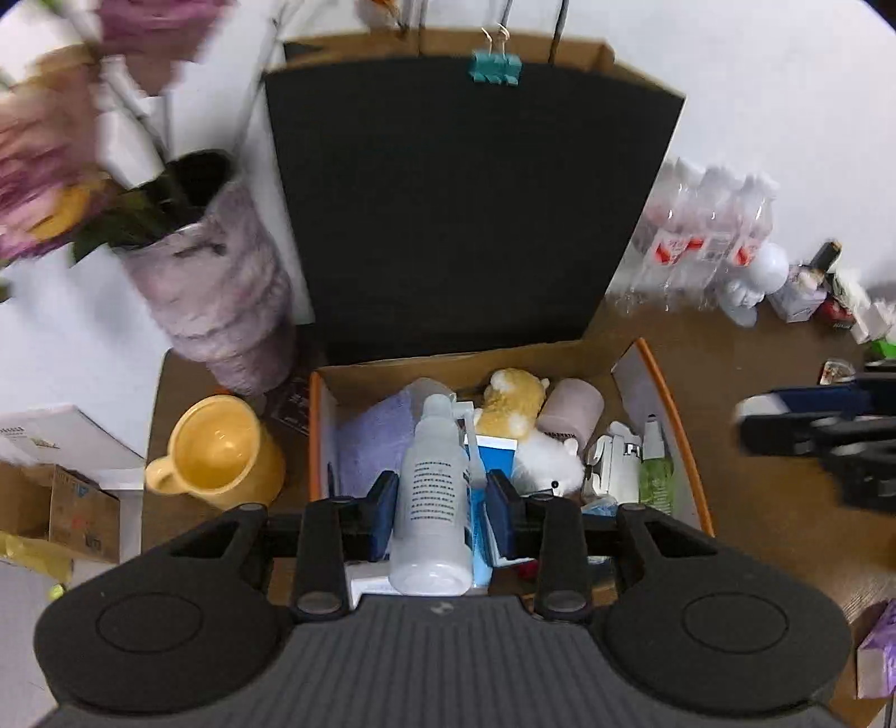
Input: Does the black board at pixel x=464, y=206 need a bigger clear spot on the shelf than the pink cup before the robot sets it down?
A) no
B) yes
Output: B)
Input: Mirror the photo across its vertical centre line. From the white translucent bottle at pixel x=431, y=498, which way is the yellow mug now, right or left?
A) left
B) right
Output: B)
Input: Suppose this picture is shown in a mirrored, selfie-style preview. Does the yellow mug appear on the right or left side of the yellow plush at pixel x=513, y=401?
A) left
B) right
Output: B)
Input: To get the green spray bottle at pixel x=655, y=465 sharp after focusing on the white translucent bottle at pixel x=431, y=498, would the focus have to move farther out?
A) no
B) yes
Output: B)
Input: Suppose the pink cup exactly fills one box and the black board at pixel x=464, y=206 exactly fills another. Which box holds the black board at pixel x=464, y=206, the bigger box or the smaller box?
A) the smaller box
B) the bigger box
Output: B)
